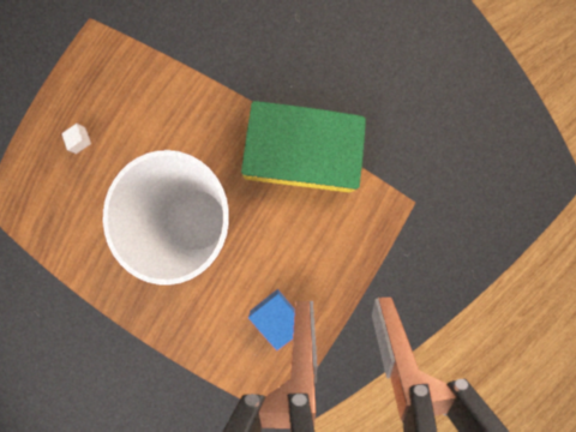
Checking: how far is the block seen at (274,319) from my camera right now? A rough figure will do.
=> I'd say 31 centimetres.
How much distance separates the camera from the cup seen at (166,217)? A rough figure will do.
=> About 33 centimetres.
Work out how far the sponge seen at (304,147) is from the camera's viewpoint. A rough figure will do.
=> Maybe 32 centimetres.
